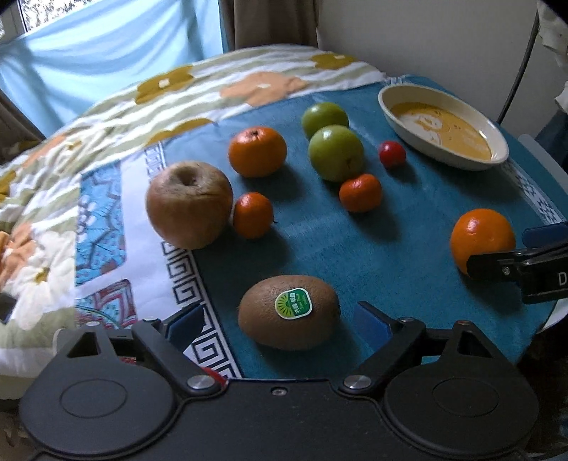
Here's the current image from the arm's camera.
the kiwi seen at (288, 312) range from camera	146 mm
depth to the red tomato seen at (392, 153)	243 mm
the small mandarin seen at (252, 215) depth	198 mm
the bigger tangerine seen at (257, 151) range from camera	232 mm
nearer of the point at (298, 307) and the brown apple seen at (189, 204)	the point at (298, 307)
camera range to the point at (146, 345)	76 mm
